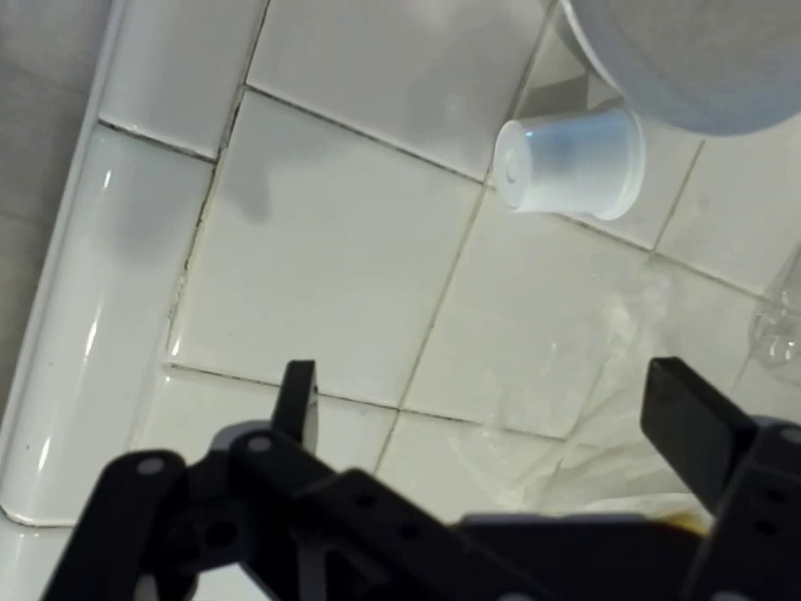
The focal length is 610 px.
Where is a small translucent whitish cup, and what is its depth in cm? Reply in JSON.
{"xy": [571, 163], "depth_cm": 23.7}
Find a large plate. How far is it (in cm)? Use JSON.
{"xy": [730, 67], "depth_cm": 26.6}
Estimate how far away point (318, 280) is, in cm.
25.3
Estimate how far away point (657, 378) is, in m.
0.153
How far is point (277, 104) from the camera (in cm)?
22.5
